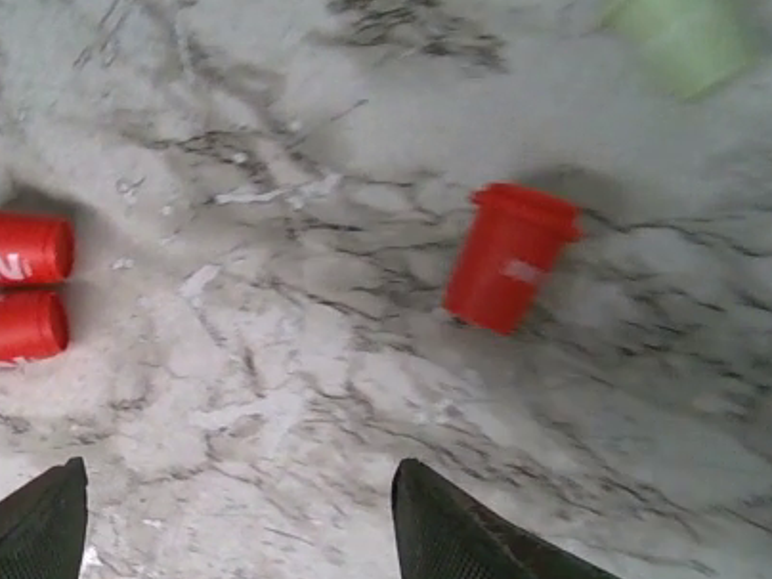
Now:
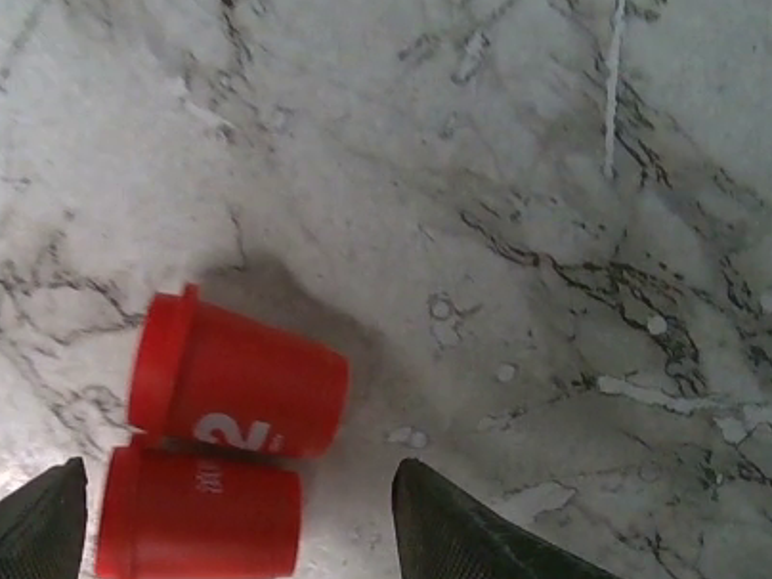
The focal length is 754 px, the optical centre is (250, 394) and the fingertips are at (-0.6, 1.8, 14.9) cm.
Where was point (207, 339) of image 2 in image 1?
out of view
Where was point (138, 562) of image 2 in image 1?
out of view
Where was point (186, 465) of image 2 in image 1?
out of view
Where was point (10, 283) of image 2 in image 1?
out of view
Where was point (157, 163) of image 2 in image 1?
out of view
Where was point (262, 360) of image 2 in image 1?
[8, 225]
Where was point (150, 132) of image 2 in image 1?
out of view
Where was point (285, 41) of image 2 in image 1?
[18, 75]
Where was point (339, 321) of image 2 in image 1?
[72, 209]
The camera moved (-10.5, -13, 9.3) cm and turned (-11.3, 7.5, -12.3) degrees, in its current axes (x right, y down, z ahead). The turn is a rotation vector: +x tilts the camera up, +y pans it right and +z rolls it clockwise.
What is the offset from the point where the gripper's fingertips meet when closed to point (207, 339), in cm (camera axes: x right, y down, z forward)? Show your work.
Same point in image 1: out of view, so can't triangulate
Depth: about 15.1 cm
Right of the camera = (x - centre x) * depth / focal length = (207 - 250) * 15.1 / 754 = -0.9 cm
Down from the camera = (y - centre y) * depth / focal length = (339 - 394) * 15.1 / 754 = -1.1 cm
From the fingertips = (right, down, depth) - fingertips = (-0.9, -1.1, 15.1) - (-0.6, 1.8, 14.9) = (-0.3, -2.9, 0.2) cm
Is that point where the fingertips would close? no
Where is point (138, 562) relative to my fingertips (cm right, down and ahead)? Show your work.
Same point in image 1: out of view, so can't triangulate
Depth: about 15.5 cm
Right of the camera = (x - centre x) * depth / focal length = (138 - 250) * 15.5 / 754 = -2.3 cm
Down from the camera = (y - centre y) * depth / focal length = (562 - 394) * 15.5 / 754 = 3.5 cm
From the fingertips = (right, down, depth) - fingertips = (-2.3, 3.5, 15.5) - (-0.6, 1.8, 14.9) = (-1.7, 1.7, 0.6) cm
Is that point where the fingertips would close? maybe
